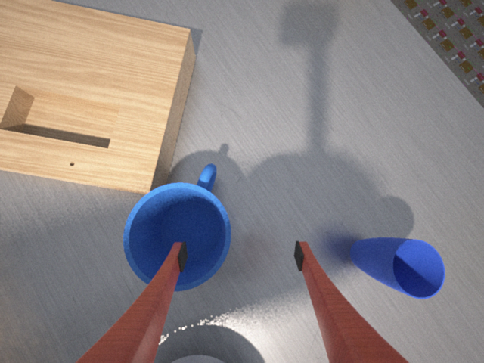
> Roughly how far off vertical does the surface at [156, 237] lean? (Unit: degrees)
5
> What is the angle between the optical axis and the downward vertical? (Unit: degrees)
11
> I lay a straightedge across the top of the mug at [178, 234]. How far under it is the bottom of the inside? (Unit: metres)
0.068
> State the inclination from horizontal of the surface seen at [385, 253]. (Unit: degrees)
89
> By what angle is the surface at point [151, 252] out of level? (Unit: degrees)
85
